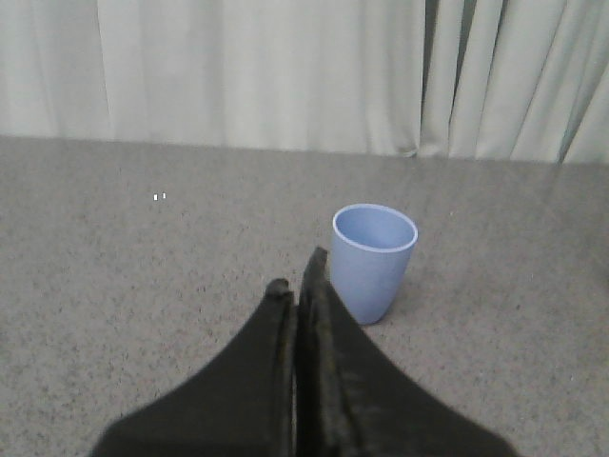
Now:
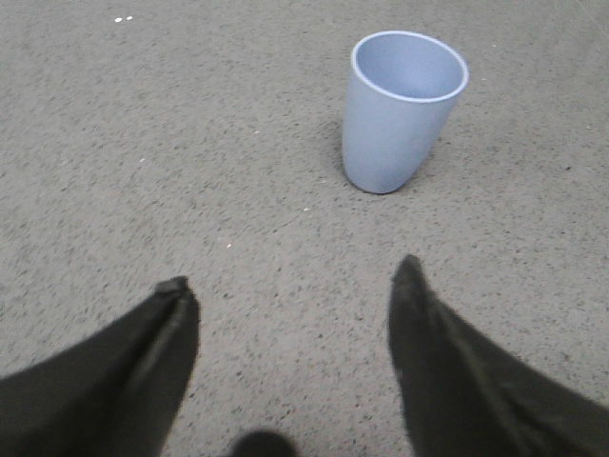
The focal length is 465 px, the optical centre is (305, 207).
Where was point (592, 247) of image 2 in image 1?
[541, 369]
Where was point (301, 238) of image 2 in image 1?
hidden
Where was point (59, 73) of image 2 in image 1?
[108, 235]
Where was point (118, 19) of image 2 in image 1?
[155, 196]
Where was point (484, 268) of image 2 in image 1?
[452, 386]
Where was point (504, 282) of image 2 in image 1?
[469, 397]
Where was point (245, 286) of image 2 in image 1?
hidden
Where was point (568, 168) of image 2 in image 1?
[518, 307]
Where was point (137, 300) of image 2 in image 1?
hidden
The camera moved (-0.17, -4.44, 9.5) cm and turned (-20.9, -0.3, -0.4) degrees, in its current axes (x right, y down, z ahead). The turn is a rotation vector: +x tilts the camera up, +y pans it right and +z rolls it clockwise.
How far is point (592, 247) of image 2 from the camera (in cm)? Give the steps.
Same point in image 1: (541, 369)
Lens distortion: small
Without the rotation = (541, 369) rotated by (20.9, 0.3, 0.4) degrees = (530, 195)
Shift in x = 530 - 592 = -62 px
Pixels from centre = 530 - 305 = 225 px
Depth = (focal length × move right - pixels from centre × move ahead) / shift = (465 × (-0.17) - 225 × 9.5) / (-62) = (-79.05 - 2137.5) / (-62) = -2216.55 / (-62) = 35.8 cm
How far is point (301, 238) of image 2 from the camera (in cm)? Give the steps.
Same point in image 1: hidden, so can't triangulate
Depth by eye ≈ 34.5 cm
